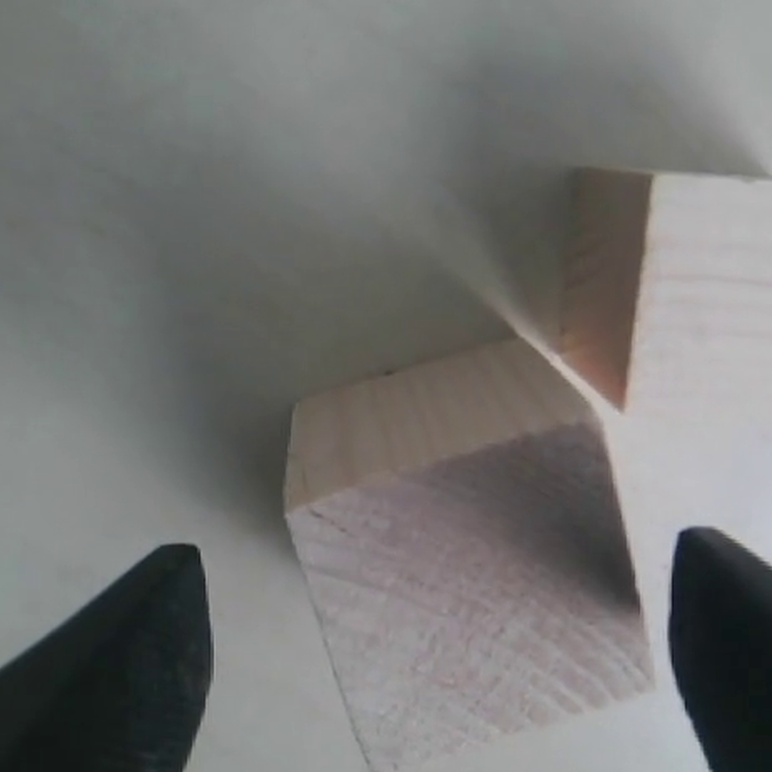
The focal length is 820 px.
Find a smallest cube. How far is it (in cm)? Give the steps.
Pixel: (722, 296)
Edge pixels: (718, 413), (732, 178)
Size in the image = √((732 - 718)² + (413 - 178)²) = 235 px
Physical size ≈ 3.6 cm
Depth = focal length · physical size / size in the image = 820 · 3.6 / 235 = 12.6 cm
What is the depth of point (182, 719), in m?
0.108
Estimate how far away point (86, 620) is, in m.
0.094
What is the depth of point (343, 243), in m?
0.159
